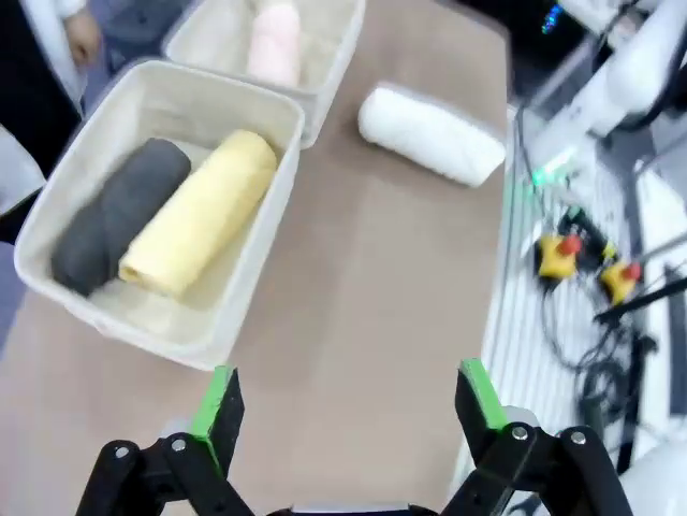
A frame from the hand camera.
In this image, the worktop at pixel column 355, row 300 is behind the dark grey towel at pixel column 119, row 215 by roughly 0.119 m.
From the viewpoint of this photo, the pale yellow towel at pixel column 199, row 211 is 0.387 m away.
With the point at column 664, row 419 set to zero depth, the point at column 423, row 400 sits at -0.250 m.
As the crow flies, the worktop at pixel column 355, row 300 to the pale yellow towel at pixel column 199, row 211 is 0.216 m.
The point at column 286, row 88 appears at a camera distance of 0.417 m.
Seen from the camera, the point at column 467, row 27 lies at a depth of 0.755 m.
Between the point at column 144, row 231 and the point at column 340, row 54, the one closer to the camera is the point at column 144, row 231.
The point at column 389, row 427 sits 0.438 m from the camera.
